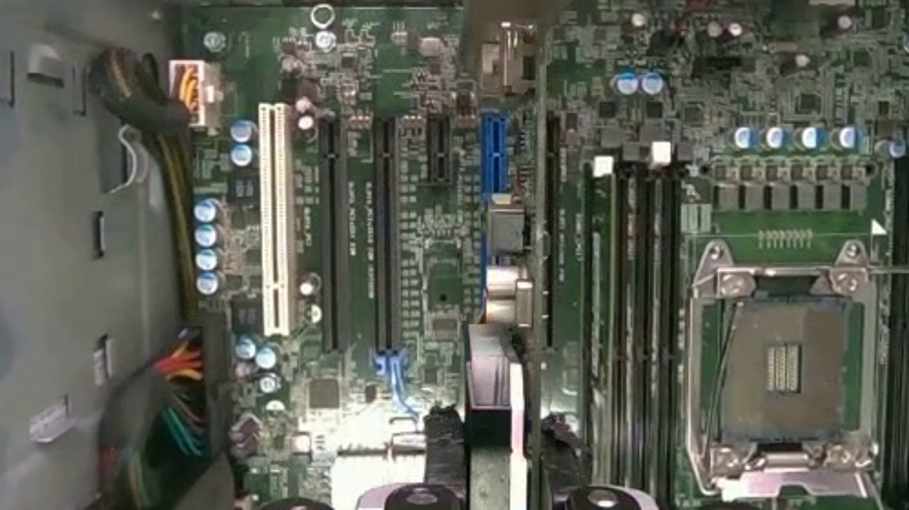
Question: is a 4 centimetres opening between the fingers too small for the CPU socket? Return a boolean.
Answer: True

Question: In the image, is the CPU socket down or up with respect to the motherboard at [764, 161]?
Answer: down

